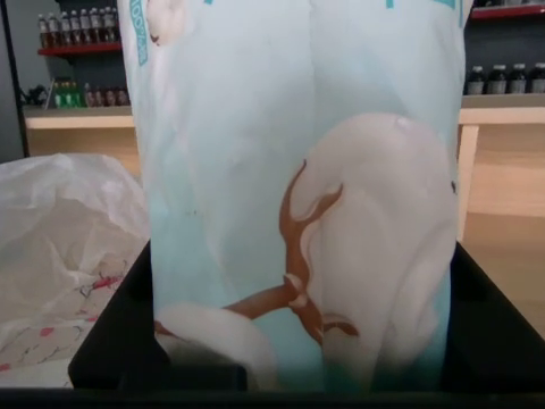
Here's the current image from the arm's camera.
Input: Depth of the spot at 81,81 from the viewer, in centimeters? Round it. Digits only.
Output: 215
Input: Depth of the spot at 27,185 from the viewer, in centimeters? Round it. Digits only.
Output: 41
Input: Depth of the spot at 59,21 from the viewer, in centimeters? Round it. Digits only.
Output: 195
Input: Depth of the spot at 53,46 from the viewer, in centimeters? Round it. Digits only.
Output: 202
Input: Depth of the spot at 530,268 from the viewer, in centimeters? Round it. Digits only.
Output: 45
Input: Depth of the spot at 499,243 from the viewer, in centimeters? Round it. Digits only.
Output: 50
